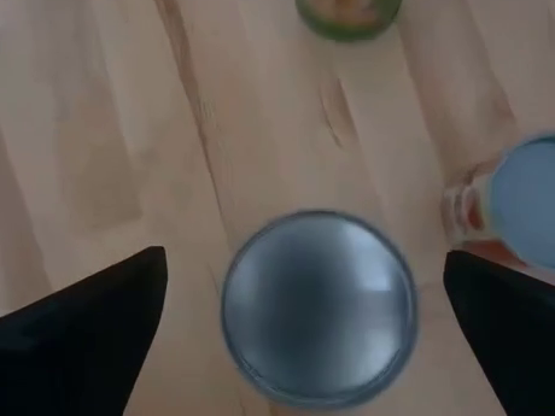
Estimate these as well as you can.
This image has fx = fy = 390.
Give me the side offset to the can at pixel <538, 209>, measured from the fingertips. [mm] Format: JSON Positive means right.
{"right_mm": 108}
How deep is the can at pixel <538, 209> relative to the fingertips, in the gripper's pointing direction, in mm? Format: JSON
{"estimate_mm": 70}
